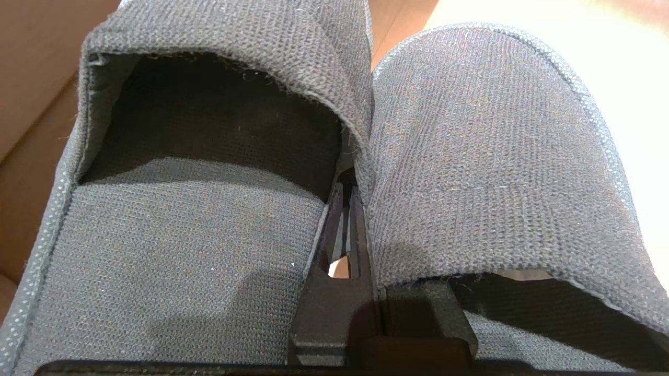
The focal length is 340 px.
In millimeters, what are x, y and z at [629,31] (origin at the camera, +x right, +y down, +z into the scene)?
(655, -358, 749)

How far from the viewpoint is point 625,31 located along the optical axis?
0.749 metres

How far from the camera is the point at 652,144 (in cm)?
68.2

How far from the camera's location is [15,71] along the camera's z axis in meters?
0.646

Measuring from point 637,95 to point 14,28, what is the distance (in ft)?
4.057

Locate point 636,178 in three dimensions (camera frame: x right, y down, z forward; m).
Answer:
(0.599, -0.025, 0.666)

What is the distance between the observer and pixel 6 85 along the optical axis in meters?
0.642

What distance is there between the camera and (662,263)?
0.622 metres

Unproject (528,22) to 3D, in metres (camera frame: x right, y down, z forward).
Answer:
(0.419, -0.369, 0.731)

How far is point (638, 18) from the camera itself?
75.6 centimetres

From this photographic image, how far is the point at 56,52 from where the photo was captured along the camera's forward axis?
2.280 feet

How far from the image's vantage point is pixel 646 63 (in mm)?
728

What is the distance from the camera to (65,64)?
722 mm
